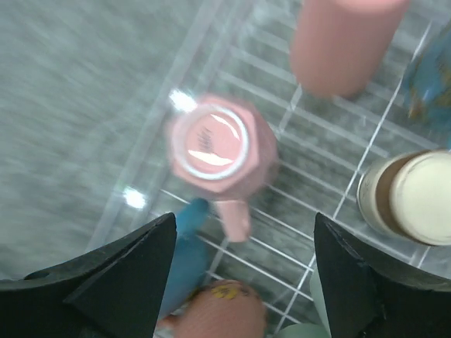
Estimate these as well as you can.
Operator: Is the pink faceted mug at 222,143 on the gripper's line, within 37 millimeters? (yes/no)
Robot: Yes.
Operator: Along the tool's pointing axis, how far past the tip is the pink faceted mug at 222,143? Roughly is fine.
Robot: The pink faceted mug at 222,143: 6 centimeters.
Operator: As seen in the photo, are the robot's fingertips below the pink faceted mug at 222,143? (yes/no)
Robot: Yes.
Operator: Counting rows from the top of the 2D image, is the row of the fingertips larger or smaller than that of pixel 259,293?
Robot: The row number is smaller for the fingertips.
